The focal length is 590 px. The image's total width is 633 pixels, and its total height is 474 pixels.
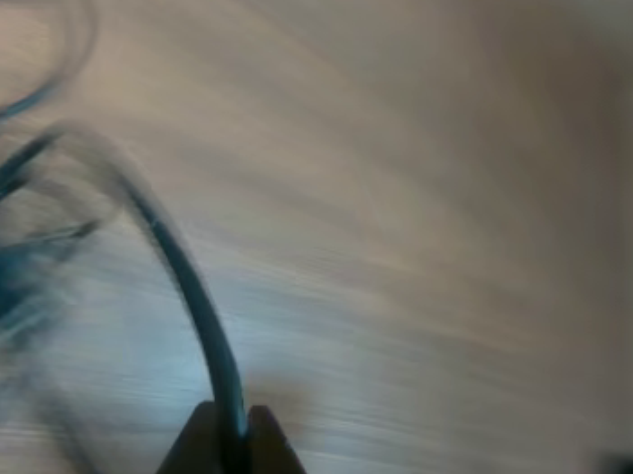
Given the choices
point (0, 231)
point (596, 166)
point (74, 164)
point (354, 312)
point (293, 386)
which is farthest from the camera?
point (596, 166)

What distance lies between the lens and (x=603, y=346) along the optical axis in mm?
652

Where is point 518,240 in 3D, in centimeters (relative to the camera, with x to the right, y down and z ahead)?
(17.1, 0.3, 52.8)

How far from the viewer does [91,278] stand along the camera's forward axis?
239 mm

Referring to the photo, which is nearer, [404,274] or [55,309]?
[55,309]

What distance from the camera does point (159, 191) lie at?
26.6cm

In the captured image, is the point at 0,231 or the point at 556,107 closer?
the point at 0,231

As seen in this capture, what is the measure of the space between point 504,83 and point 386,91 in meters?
0.173

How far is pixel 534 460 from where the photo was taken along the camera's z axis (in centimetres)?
52.4

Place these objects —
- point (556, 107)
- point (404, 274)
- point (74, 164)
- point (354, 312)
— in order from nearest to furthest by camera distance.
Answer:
point (74, 164), point (354, 312), point (404, 274), point (556, 107)

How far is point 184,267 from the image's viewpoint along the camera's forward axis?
0.898 feet

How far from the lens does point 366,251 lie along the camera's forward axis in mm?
377

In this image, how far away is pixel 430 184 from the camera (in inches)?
17.05

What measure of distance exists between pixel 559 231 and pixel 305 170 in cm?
34.8

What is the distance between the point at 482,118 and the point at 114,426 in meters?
0.378

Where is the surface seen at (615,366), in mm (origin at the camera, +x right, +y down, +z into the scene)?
(319, 140, 677)

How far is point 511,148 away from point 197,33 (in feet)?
1.085

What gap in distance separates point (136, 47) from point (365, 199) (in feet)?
0.573

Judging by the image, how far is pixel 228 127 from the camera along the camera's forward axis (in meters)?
0.299

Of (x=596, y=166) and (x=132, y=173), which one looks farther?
(x=596, y=166)

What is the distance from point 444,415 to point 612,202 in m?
0.399

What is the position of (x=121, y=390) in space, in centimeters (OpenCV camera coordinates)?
(-8.5, 6.7, 24.7)

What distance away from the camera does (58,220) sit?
0.754ft
